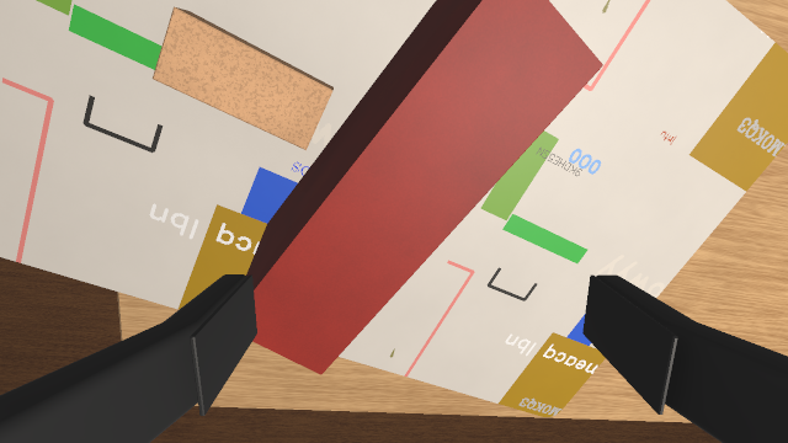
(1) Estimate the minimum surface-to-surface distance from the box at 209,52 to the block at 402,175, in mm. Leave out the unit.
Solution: 10
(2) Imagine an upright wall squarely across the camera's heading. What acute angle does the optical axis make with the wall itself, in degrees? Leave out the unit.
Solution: 25
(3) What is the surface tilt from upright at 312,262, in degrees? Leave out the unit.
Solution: 90
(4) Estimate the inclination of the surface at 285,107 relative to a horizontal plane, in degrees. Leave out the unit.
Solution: 0
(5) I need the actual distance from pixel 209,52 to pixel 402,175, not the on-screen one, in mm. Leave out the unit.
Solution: 134
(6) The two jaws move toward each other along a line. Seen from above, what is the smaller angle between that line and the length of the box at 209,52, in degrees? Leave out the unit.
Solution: 28
